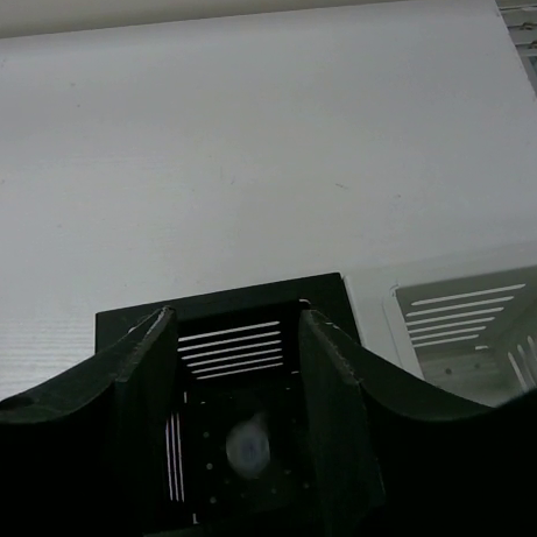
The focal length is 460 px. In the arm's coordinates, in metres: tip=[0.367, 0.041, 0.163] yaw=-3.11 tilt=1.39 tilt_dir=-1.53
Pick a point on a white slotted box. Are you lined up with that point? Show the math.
White slotted box: pixel (502, 322)
Spot straight below the gripper: (262, 406)
Offset right in the picture ≈ 0.127 m
Offset up in the picture ≈ 0.032 m
Picture right, in the arm's axes = (cos(yaw), sin(yaw)) = (cos(-3.11), sin(-3.11)) = (-1.000, -0.032)
Picture up, in the arm's axes = (-sin(yaw), cos(yaw)) = (0.032, -1.000)
Move = offset right × picture right + offset up × picture up = 0.127 × (-1.000, -0.032) + 0.032 × (0.032, -1.000) = (-0.126, -0.036) m
Target = tip + move = (0.367, 0.041) + (-0.126, -0.036) = (0.241, 0.005) m
Length of the move = √((-0.126)² + (-0.036)²) = 0.131 m
Lined up (within 0.02 m)? 0.131 ≥ 0.02, so no
